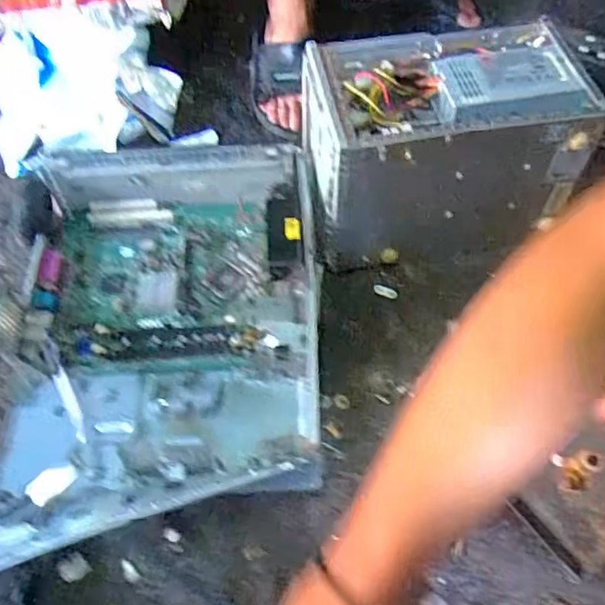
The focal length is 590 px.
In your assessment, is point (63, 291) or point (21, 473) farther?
point (63, 291)

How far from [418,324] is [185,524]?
332 mm

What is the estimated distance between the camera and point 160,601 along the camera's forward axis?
53.5cm

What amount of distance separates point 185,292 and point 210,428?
6.79 inches

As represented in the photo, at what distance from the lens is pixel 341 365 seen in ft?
2.156

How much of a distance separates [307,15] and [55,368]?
58.5 cm

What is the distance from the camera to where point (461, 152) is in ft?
1.990

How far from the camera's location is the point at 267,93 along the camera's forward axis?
0.878 metres

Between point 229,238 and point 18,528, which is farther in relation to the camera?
point 229,238

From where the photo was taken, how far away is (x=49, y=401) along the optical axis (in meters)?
0.640

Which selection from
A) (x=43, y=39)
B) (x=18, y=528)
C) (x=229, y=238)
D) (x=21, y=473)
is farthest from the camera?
(x=43, y=39)

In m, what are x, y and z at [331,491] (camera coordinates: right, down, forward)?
(0.029, 0.187, 0.584)

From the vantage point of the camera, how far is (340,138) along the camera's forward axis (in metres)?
0.573

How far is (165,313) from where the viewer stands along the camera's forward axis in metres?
0.675

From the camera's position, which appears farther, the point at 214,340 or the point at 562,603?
the point at 214,340

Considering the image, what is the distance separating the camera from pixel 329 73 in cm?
65.4

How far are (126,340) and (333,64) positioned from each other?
1.263 feet

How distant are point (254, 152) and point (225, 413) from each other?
0.313 meters

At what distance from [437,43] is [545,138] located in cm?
17.0

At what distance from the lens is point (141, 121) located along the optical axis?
2.800 feet

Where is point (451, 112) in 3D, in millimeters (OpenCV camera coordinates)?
(153, -195, 615)

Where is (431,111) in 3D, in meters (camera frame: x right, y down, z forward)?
(0.141, -0.209, 0.658)

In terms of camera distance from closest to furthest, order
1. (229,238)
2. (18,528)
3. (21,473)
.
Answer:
1. (18,528)
2. (21,473)
3. (229,238)
